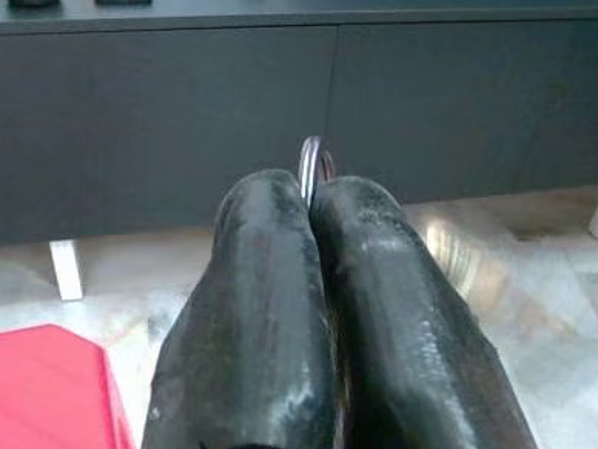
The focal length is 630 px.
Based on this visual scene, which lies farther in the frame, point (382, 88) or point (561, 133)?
point (561, 133)

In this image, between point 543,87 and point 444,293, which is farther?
point 543,87

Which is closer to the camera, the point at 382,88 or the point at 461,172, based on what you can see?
the point at 382,88

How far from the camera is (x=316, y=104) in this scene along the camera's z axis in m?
0.909

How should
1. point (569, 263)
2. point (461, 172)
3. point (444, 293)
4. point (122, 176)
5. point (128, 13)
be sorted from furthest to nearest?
1. point (569, 263)
2. point (461, 172)
3. point (122, 176)
4. point (128, 13)
5. point (444, 293)

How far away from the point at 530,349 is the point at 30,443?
0.934m

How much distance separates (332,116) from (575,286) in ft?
2.221

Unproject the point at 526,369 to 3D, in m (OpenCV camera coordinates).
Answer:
(0.387, 0.247, 1.095)

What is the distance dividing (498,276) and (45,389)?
1017 millimetres

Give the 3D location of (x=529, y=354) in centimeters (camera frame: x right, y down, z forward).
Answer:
(40.3, 22.6, 112.4)

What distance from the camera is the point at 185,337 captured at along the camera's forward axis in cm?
6.2

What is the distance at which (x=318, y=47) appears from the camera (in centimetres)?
85.7

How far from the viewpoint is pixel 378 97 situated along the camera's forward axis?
3.056ft

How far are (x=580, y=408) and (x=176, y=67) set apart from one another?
0.831 m

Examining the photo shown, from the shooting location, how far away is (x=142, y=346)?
1.083 m

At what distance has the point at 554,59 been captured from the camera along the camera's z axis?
0.974 metres

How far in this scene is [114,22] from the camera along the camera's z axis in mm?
767

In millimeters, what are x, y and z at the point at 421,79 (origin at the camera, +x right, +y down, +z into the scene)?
(180, -218, 931)

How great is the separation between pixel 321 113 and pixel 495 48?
27.8 centimetres

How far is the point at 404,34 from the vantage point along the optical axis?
0.879m

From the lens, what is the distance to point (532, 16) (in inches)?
36.00

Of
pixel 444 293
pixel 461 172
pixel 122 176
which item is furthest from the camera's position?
pixel 461 172

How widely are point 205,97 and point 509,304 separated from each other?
724 mm
